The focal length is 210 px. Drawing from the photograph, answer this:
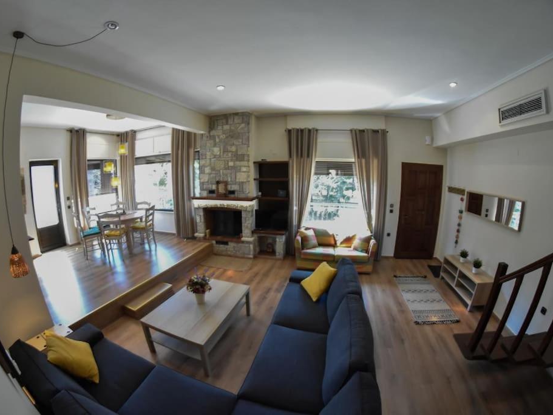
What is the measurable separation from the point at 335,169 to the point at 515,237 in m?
2.70

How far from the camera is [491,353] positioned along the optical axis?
2009 mm

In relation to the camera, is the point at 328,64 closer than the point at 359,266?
Yes

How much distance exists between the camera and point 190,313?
2.14 meters

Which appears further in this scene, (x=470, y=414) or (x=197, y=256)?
(x=197, y=256)

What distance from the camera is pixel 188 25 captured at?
1.50m

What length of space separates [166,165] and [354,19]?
16.4ft

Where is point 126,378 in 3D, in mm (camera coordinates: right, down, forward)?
(-1143, 1291, 1483)

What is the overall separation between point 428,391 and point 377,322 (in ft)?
2.77

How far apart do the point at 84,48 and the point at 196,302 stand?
264cm

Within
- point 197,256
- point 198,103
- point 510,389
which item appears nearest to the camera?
point 510,389

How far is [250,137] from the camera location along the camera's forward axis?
13.6 feet

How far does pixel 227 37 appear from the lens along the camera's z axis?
1.66 m

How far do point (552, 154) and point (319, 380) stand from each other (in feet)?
10.6

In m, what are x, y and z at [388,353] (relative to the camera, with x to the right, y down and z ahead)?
(1.15, 1.54, 2.23)

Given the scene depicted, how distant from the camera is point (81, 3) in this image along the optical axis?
4.01ft

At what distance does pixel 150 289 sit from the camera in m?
2.94

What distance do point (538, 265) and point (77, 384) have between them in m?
3.42

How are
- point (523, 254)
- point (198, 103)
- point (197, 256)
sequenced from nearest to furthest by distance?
point (523, 254) < point (198, 103) < point (197, 256)

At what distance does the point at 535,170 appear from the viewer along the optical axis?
8.17ft

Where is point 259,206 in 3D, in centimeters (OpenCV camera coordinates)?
(-42, -3, 471)

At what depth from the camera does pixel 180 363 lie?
1.99m

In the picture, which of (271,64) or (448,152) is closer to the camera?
(271,64)
